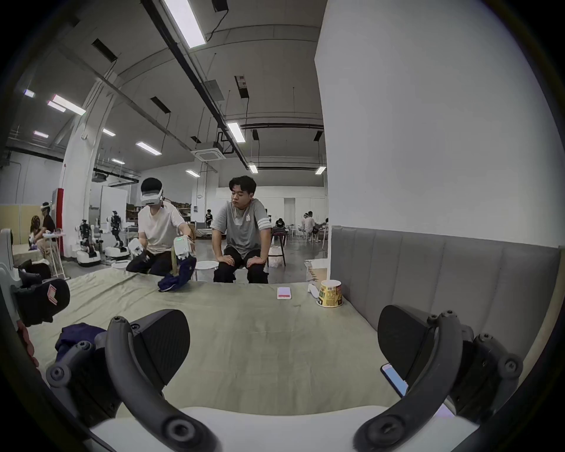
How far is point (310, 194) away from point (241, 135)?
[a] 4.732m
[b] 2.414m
a
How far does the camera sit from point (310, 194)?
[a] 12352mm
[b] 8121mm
b
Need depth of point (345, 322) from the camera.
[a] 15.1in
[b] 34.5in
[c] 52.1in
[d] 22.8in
d
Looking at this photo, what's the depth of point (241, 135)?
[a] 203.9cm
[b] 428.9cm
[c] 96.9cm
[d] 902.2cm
b
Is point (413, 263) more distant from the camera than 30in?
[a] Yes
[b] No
b
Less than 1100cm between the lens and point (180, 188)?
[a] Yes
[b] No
a
